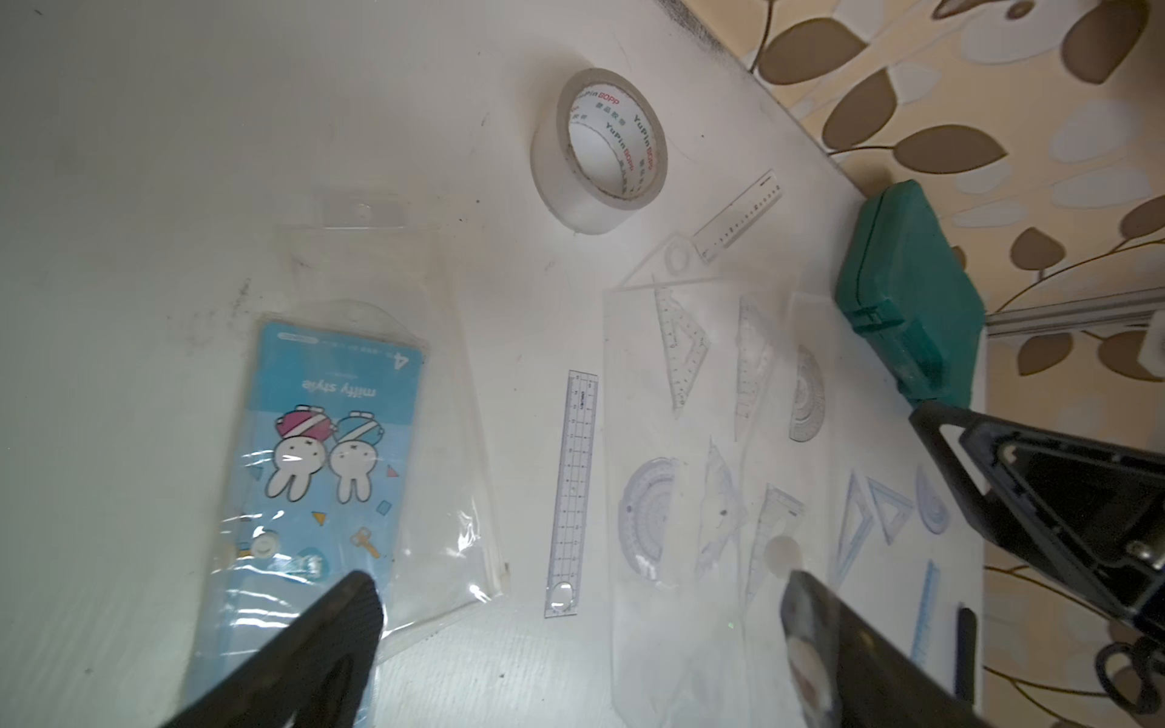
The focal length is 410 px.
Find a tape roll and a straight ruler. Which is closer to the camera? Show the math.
Tape roll: pixel (601, 147), depth ≈ 34.1 cm
Straight ruler: pixel (564, 574), depth ≈ 28.8 cm
Comparison: 28.8 < 34.1
Closer: straight ruler
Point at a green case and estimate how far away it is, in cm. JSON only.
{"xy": [908, 296], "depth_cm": 46.5}
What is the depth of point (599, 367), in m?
0.32
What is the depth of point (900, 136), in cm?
50.4
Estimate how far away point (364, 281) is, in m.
0.25
